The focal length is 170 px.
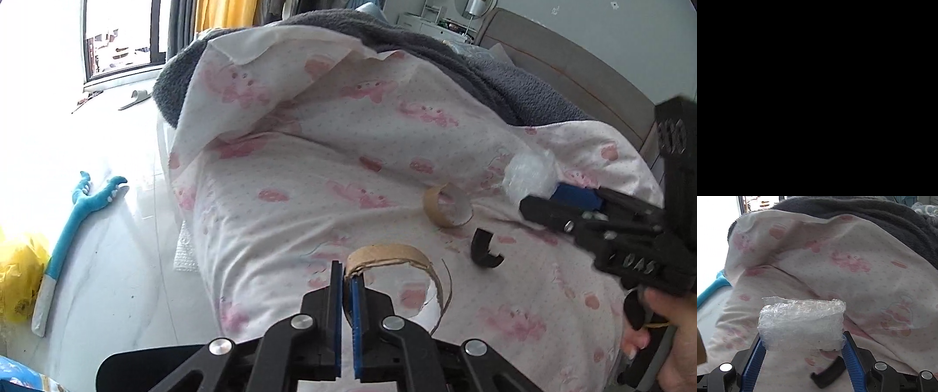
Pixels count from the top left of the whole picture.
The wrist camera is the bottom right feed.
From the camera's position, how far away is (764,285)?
326 millimetres

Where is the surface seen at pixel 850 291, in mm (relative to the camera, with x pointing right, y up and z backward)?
(50, 4, -246)

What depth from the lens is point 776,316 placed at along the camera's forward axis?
0.355ft

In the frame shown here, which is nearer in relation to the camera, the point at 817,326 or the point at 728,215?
the point at 817,326

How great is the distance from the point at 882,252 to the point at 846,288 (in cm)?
9.4

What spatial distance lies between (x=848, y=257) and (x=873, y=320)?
0.361ft

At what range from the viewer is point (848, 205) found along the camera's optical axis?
295 mm

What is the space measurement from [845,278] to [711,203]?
5.794ft

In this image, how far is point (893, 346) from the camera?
0.217 m

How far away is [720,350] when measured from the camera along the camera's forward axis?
8.15 inches

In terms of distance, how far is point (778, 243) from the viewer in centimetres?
30.9

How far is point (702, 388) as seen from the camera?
2.22 inches

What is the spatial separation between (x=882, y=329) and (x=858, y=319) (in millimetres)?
43

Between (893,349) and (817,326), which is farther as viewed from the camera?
(893,349)

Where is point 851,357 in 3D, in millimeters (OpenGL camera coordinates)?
(21, -39, -95)

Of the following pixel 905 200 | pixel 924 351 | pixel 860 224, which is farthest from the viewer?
pixel 905 200

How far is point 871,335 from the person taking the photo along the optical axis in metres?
0.245

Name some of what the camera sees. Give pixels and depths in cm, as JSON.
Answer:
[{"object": "bubble wrap", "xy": [801, 326], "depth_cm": 10.4}]
